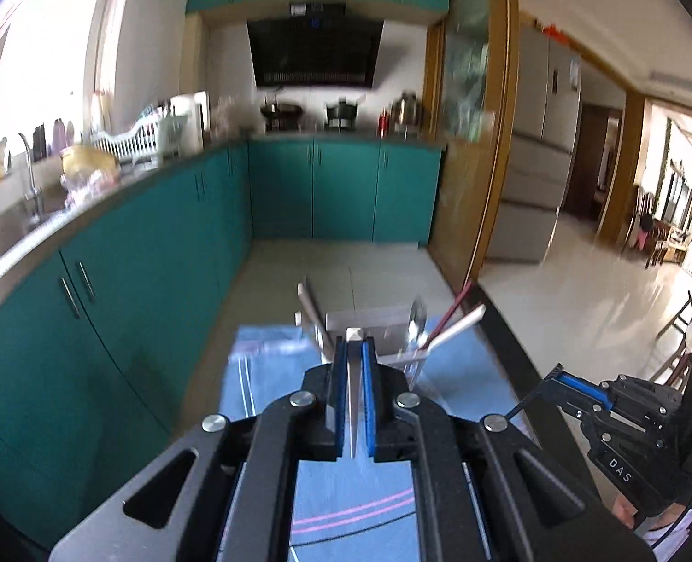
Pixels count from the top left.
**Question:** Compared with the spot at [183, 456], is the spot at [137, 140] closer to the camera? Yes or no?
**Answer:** no

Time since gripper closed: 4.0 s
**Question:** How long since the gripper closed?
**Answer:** The gripper closed 4.0 s ago.

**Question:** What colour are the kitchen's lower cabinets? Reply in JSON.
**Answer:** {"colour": "teal"}

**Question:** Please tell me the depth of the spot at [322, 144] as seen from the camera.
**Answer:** 161.4 centimetres

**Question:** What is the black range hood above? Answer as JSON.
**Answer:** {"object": "range hood", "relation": "above", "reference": "pots on the counter"}

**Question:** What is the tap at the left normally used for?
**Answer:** Running water into the sink

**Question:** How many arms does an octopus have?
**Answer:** An octopus has eight arms.

